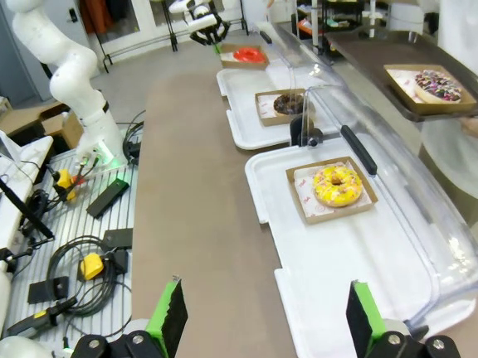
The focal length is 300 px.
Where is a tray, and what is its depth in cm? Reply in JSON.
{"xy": [389, 246], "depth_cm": 48.8}
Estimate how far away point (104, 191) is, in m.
0.88
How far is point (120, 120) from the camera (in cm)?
246.9
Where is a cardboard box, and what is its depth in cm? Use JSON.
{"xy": [341, 211], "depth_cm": 52.8}
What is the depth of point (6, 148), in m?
0.75
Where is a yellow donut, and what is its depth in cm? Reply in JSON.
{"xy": [338, 186], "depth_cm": 55.1}
